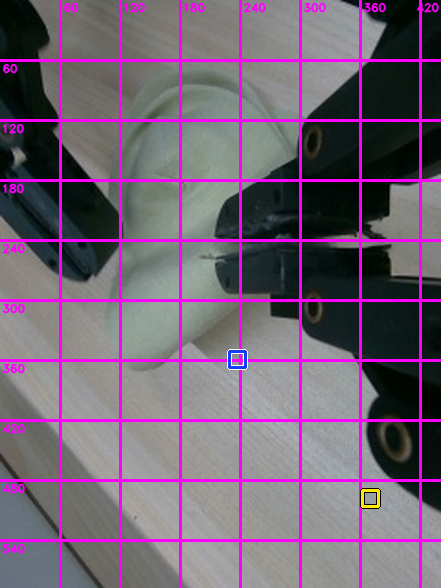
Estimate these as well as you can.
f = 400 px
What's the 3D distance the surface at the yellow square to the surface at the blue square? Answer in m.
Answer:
0.065 metres.
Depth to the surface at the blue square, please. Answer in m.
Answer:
0.156 metres.
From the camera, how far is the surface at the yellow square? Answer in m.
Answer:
0.136 metres.
